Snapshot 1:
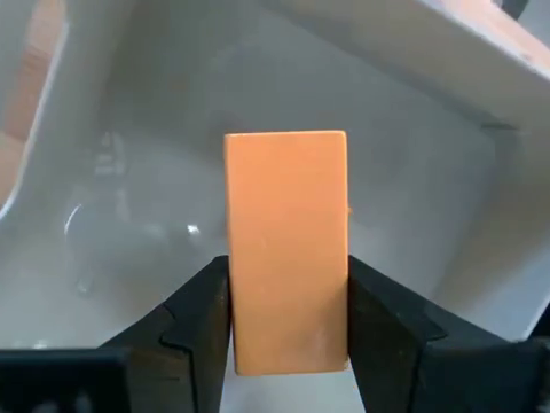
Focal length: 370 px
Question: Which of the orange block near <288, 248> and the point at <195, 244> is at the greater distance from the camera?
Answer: the point at <195, 244>

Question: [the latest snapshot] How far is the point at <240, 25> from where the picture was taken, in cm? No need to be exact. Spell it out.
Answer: fourteen centimetres

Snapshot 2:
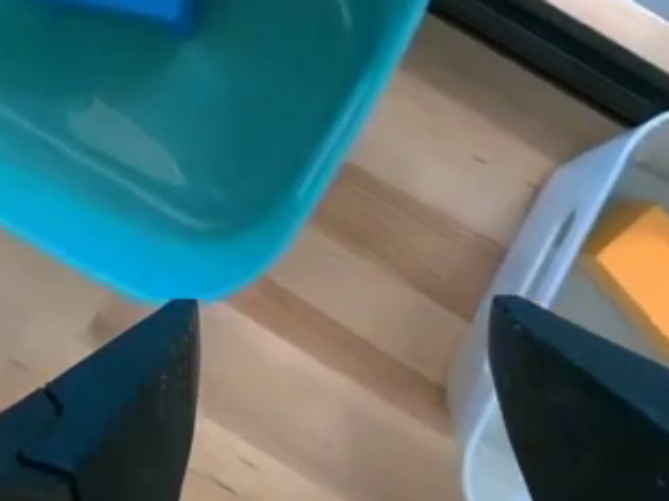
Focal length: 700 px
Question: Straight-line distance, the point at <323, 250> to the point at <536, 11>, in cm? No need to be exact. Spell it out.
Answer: twelve centimetres

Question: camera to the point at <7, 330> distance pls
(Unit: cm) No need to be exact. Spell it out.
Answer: twenty-eight centimetres

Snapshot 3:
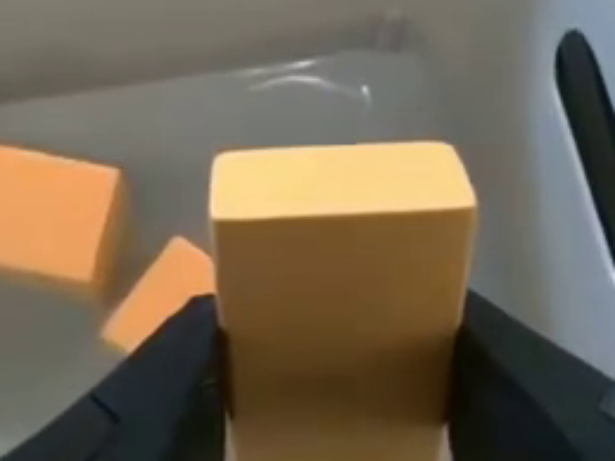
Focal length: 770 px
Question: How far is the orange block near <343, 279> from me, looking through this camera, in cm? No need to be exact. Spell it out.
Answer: nine centimetres

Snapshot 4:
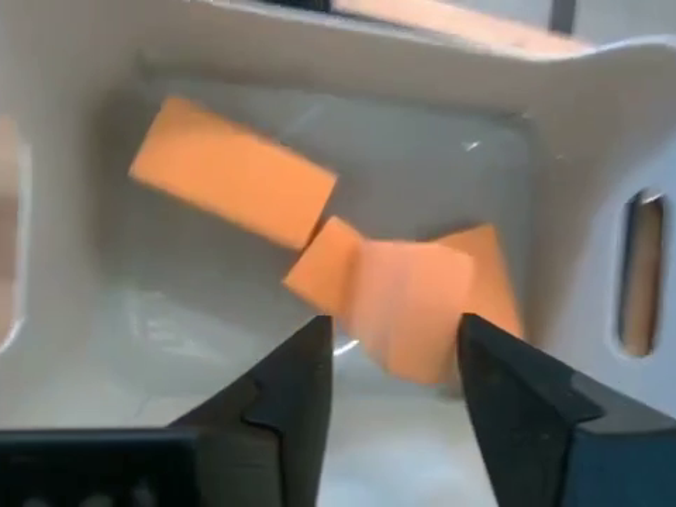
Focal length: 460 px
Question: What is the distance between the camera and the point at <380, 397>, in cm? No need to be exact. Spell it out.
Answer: twenty centimetres

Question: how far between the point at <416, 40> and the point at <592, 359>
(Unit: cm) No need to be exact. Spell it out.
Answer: thirteen centimetres

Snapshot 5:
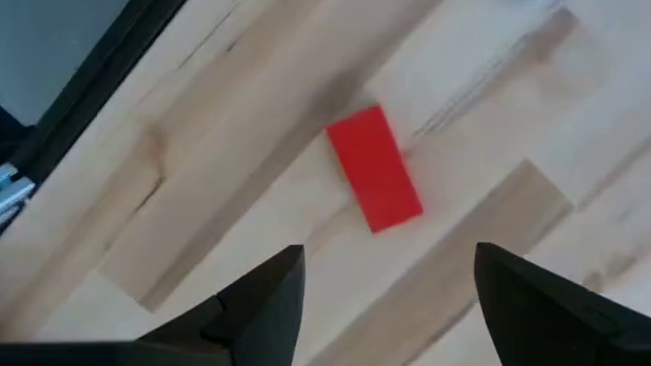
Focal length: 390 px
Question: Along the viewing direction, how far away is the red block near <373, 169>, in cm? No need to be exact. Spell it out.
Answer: twenty centimetres

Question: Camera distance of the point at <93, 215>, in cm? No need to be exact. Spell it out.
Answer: twenty-three centimetres

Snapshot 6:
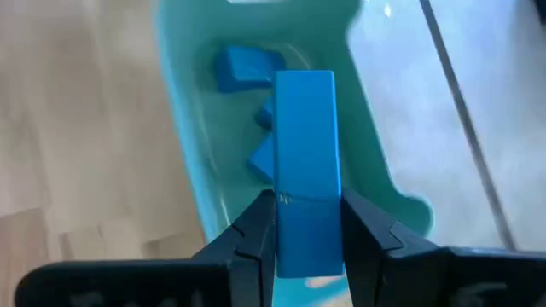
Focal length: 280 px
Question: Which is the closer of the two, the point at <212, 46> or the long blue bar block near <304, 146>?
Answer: the long blue bar block near <304, 146>

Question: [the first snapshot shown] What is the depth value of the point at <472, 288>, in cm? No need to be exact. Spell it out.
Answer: eighteen centimetres

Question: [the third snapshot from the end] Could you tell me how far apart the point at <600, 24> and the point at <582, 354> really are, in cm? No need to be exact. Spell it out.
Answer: one hundred thirty-six centimetres

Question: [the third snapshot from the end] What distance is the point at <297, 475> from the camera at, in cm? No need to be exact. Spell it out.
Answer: seven centimetres

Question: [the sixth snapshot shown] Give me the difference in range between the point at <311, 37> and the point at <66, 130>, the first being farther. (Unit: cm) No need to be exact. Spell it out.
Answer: five centimetres

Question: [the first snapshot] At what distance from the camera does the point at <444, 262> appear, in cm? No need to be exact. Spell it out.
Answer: twenty centimetres

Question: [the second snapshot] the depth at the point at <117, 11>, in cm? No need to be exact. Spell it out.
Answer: twenty-four centimetres

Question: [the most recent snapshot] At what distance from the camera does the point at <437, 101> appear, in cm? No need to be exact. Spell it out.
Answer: forty centimetres

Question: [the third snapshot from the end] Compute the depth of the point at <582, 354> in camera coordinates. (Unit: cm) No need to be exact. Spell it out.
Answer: seventeen centimetres

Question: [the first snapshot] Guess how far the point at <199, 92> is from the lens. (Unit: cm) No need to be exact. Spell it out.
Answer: fifteen centimetres

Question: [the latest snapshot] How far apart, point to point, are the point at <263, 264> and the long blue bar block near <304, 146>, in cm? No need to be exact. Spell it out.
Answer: five centimetres

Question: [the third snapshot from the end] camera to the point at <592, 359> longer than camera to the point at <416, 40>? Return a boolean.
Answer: true

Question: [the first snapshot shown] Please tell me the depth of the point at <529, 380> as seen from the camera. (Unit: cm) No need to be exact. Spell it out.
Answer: four centimetres

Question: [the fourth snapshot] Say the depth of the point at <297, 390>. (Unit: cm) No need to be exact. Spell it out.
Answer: seven centimetres

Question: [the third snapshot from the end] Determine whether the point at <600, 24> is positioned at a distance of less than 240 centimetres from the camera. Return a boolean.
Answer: true

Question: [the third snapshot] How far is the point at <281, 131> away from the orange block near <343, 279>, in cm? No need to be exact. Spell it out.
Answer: fourteen centimetres

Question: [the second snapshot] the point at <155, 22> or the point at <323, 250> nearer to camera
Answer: the point at <155, 22>

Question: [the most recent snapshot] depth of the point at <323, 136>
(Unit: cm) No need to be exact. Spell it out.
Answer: ten centimetres

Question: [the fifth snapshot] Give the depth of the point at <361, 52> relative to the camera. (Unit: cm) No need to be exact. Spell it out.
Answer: twenty centimetres

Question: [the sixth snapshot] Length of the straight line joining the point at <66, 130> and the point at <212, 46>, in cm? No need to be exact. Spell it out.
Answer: thirteen centimetres

